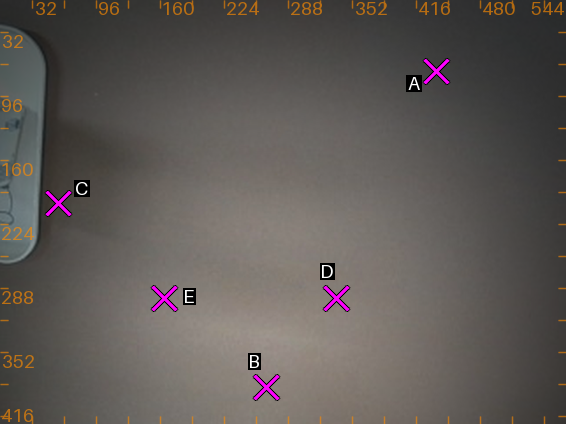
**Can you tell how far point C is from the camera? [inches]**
26.0 inches.

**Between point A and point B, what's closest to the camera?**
Point A.

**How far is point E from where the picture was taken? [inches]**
26.0 inches.

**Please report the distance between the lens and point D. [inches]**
24.5 inches.

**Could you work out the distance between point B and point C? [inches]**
10.4 inches.

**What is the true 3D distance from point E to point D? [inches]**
6.6 inches.

